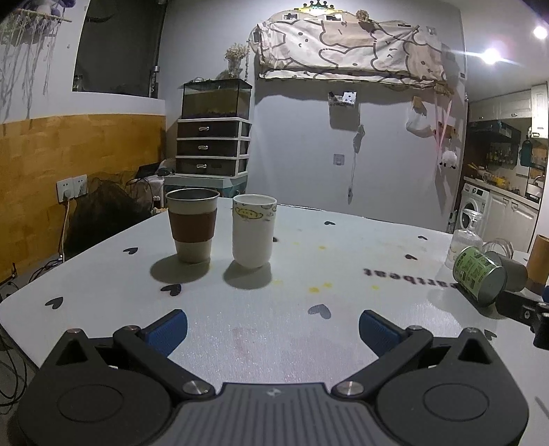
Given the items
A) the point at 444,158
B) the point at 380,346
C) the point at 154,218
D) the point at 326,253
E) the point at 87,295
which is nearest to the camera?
the point at 380,346

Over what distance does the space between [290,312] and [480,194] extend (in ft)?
9.679

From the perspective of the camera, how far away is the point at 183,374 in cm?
6.2

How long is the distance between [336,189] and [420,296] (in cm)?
97.8

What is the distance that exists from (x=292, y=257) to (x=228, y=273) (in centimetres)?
11.5

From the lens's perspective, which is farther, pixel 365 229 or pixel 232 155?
pixel 232 155

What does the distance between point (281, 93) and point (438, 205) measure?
96.5 cm

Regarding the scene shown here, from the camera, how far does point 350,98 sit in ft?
3.561

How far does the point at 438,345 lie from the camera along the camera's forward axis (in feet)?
0.249

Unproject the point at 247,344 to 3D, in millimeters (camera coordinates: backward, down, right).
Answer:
(-225, 114, -25)

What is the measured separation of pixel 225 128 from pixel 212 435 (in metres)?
1.164

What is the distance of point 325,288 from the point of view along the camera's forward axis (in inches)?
13.17

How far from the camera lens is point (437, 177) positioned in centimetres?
110.1

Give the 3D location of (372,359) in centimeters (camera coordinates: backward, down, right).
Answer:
(-21.1, 12.9, 9.5)

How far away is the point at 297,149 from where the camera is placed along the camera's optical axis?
1.253m

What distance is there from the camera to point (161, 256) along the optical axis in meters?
0.382

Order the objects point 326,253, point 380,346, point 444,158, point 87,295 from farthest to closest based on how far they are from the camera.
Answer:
point 444,158 > point 326,253 > point 87,295 > point 380,346

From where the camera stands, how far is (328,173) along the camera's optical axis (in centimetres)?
125.0

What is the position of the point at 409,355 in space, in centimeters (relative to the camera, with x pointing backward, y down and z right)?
(-6.9, 4.2, 4.5)

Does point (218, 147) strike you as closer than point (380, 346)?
No

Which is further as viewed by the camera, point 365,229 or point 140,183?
point 140,183

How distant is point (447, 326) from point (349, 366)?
160mm

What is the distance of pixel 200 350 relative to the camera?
21.0cm
